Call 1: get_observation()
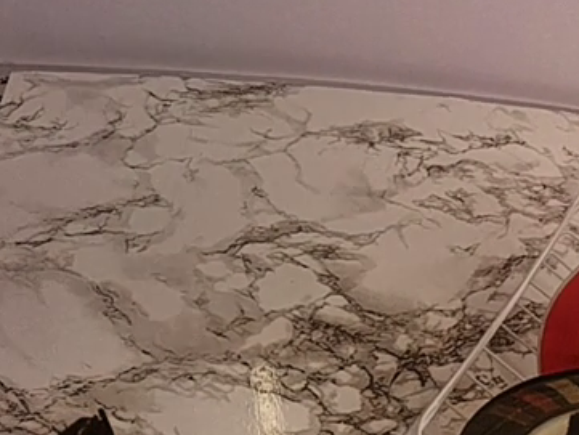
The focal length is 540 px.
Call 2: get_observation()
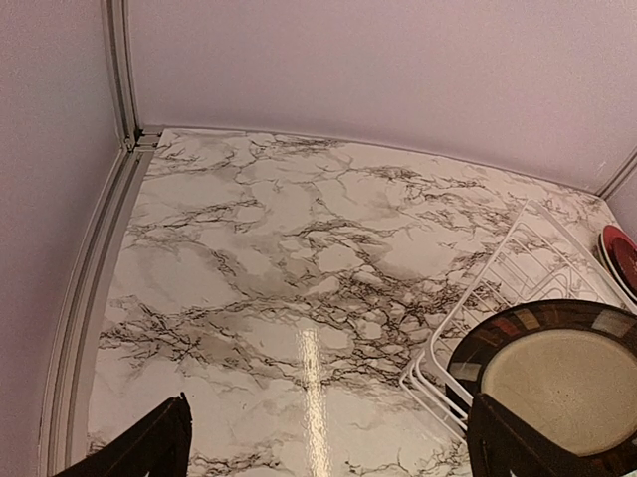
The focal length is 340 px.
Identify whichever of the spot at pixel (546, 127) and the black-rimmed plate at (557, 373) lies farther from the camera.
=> The spot at pixel (546, 127) is further.
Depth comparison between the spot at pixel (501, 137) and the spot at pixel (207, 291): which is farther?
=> The spot at pixel (501, 137) is the farther one.
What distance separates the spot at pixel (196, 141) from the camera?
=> It's 0.483 m away.
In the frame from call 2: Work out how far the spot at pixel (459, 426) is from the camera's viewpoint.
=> It's roughly 0.304 m from the lens.
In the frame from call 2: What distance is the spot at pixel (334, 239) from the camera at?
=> I'd estimate 0.425 m.
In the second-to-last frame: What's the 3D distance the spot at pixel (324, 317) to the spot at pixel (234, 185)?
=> Approximately 0.140 m.
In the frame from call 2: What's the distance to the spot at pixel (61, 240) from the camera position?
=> I'd estimate 0.329 m.
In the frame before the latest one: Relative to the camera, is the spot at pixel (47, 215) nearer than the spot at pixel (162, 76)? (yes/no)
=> Yes.
